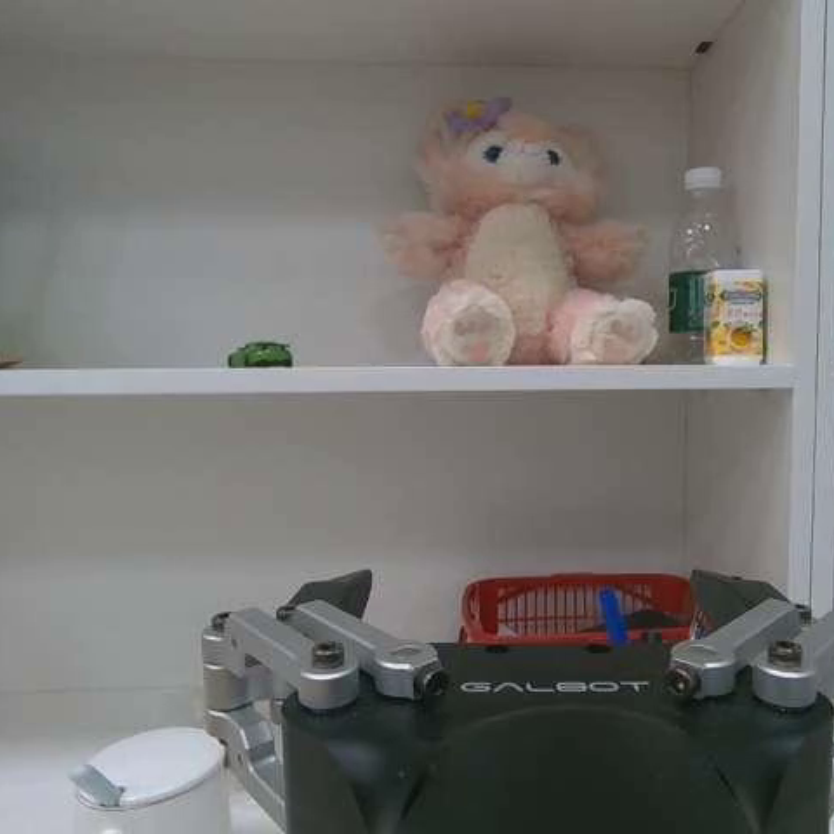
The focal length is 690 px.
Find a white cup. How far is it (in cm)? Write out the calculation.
Location: (152, 779)
Opposite edges: (72, 780), (226, 780)
Size in the image = 226 − 72 = 154 px
Actual size ≈ 9.0 cm
Distance from the camera = focal length × actual size / size in the image = 690 × 9.0 / 154 = 40.3 cm
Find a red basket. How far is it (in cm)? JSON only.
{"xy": [579, 607], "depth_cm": 76.7}
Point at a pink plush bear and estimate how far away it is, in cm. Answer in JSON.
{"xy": [518, 244], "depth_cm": 62.5}
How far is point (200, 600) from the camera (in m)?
0.75
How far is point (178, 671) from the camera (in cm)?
75.3
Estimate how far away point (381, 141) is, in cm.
72.6
